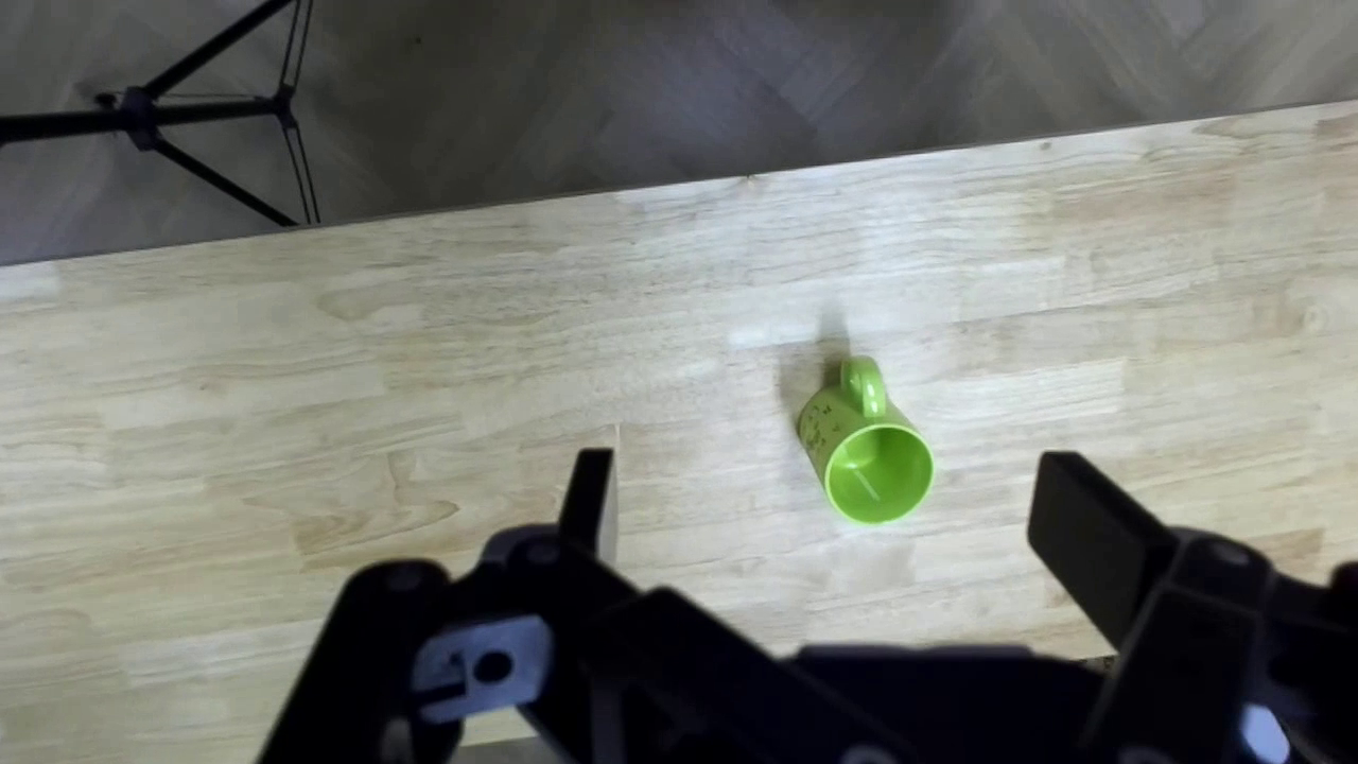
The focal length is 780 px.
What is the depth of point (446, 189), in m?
1.243
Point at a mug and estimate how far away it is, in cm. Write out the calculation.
Position in the image: (860, 481)
Opposite edges: (825, 388), (904, 514)
Size in pixels = √((904 − 825)² + (514 − 388)²) = 149 px
Real size ≈ 11.8 cm
Distance = focal length × real size / size in pixels = 780 × 11.8 / 149 = 61.8 cm
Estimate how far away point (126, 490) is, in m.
0.649
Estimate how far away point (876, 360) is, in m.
0.657
